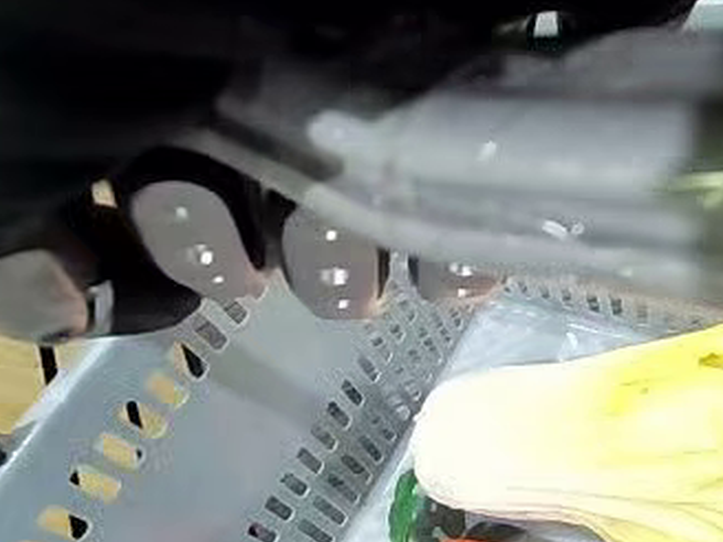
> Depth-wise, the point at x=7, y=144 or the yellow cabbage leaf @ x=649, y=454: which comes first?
the point at x=7, y=144
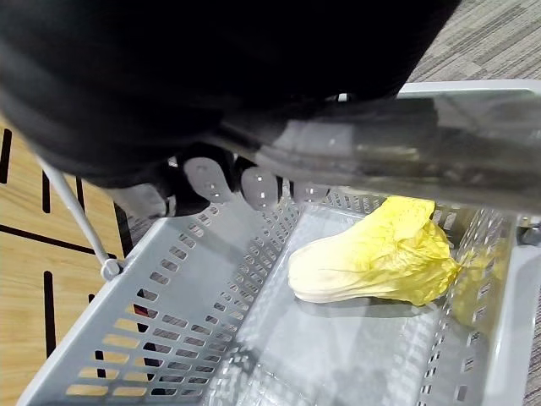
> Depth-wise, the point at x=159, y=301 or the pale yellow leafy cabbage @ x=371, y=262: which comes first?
the point at x=159, y=301
